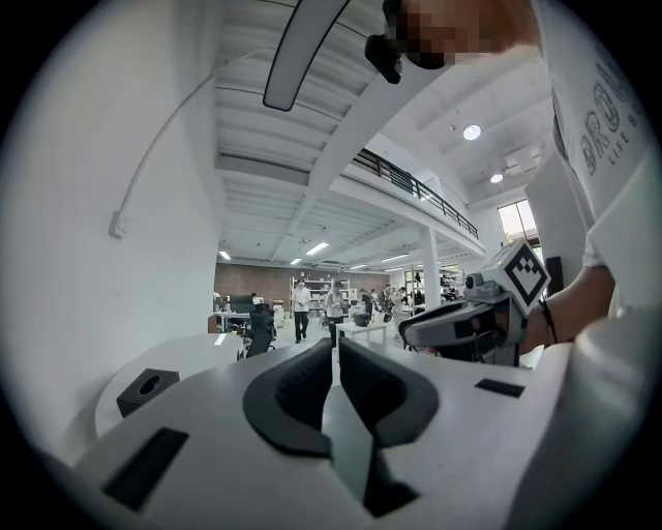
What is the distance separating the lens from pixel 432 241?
9.042 feet

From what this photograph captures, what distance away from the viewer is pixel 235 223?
313.9 cm

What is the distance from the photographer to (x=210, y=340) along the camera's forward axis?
86.2cm

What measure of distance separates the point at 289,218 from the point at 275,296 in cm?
326.7

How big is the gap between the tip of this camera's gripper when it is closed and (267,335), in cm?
173.8

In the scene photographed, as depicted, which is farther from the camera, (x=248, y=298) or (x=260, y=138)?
(x=248, y=298)

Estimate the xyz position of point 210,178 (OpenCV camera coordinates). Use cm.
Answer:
(-124.5, -88.3, 126.4)

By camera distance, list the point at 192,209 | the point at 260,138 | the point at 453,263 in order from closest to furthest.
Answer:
1. the point at 192,209
2. the point at 260,138
3. the point at 453,263

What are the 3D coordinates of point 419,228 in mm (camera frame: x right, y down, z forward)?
(1772, -705, 2832)

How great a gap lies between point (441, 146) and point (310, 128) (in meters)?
5.336

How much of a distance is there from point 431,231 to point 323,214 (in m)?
2.211

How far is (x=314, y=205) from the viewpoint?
2548 mm

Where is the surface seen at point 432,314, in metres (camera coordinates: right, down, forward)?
(0.156, 0.077, 0.207)

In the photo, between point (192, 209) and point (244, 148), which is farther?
point (244, 148)

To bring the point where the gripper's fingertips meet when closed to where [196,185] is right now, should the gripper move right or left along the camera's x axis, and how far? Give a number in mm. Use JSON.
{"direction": "left", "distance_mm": 1131}

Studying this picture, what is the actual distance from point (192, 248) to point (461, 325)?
1.731 metres

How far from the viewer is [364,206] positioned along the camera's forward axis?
85.40 inches

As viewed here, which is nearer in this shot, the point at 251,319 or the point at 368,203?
the point at 368,203

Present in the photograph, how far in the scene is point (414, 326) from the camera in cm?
16.1

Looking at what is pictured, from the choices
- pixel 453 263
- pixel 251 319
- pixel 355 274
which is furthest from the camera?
pixel 453 263

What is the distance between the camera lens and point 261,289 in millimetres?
5247

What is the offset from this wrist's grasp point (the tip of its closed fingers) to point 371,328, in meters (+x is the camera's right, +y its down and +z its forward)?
(0.700, 1.068, 2.406)

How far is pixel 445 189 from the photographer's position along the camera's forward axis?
4660mm

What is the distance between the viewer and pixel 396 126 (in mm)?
3122

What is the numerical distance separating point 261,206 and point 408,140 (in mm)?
4256

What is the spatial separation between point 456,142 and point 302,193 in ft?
17.860

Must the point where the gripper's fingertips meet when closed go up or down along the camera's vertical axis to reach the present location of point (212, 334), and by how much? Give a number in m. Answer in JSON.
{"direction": "down", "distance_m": 0.497}
